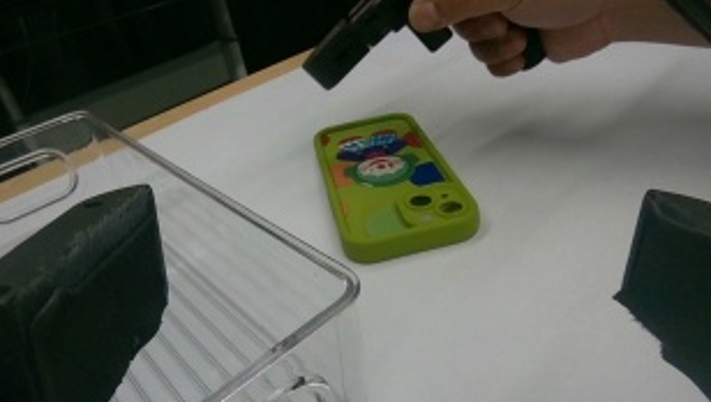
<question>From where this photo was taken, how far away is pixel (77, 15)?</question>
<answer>1635 millimeters.</answer>
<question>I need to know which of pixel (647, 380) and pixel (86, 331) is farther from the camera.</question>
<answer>Pixel (647, 380).</answer>
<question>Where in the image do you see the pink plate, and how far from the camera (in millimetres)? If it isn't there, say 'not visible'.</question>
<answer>not visible</answer>
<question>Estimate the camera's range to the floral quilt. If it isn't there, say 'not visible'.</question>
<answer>not visible</answer>
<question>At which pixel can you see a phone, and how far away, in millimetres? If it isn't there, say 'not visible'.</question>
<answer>(393, 188), 302 millimeters</answer>
